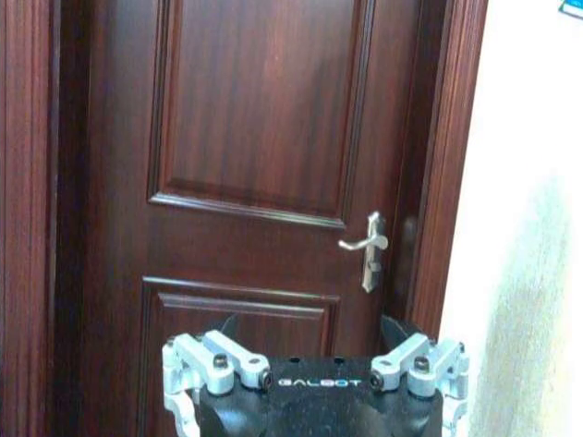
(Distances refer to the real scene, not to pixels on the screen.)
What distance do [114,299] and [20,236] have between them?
18.8 centimetres

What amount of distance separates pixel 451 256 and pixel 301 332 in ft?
1.191

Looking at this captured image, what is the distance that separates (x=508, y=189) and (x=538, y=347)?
306mm

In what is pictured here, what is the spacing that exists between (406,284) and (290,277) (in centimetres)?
26.0

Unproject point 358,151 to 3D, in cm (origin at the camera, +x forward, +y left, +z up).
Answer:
(70.2, -15.9, 11.7)

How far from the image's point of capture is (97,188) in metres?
0.621

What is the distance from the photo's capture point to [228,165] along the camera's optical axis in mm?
663

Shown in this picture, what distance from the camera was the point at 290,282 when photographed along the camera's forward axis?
2.313 ft

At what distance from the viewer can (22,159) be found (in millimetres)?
507

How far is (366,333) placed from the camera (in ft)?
2.450

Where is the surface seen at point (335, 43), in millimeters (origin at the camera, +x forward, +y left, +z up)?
(673, -100, 292)

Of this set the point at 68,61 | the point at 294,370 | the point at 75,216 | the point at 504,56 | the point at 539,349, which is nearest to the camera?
the point at 294,370

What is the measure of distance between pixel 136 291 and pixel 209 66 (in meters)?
0.395

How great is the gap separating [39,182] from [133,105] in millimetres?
195

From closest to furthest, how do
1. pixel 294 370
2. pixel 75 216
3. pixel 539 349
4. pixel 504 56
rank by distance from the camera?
pixel 294 370, pixel 75 216, pixel 504 56, pixel 539 349

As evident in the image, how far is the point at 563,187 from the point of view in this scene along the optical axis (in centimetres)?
68.6

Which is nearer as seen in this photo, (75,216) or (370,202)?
(75,216)

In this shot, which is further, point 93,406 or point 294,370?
point 93,406

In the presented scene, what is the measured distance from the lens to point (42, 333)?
1.760ft

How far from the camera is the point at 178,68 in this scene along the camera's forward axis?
629 millimetres

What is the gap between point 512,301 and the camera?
27.22 inches

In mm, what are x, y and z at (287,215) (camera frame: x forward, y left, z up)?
(691, 7, 5)

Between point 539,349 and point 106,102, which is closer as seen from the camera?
point 106,102
